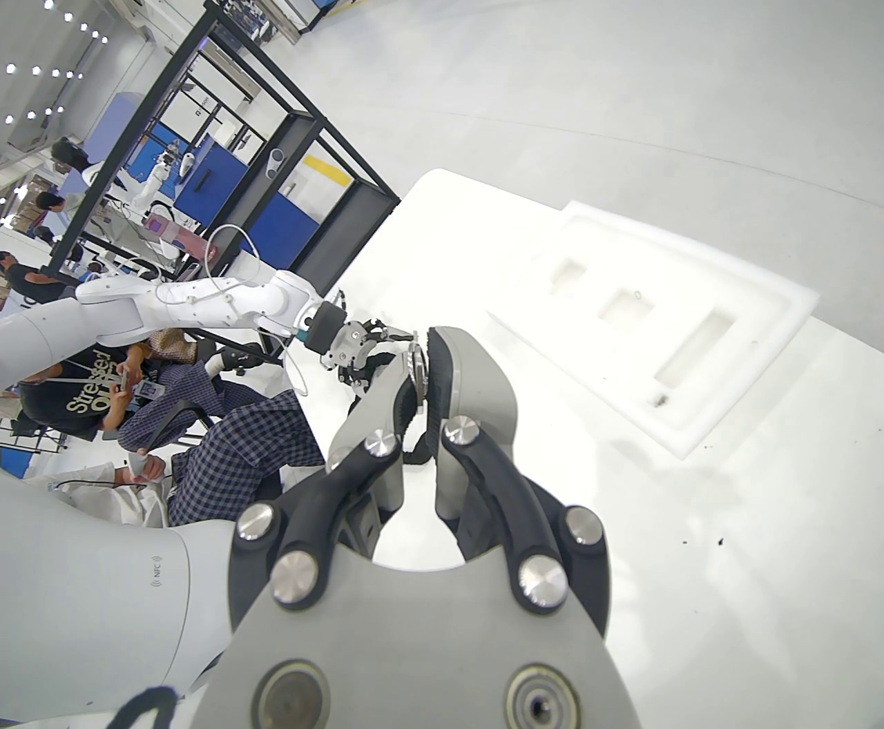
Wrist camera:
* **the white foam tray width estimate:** 206 millimeters
